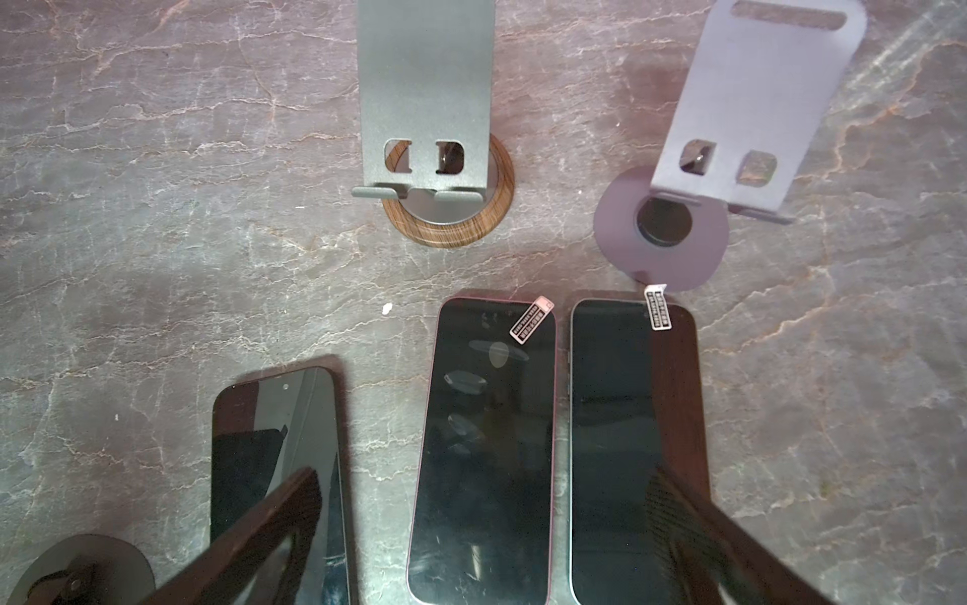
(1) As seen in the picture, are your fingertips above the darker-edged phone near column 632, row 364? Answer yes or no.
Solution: no
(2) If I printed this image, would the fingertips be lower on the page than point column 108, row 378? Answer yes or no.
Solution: yes
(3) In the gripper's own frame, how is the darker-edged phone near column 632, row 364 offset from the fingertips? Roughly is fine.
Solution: 9 centimeters to the right, 3 centimeters down and 9 centimeters forward
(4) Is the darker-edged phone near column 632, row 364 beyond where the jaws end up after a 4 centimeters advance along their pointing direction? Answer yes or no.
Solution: yes
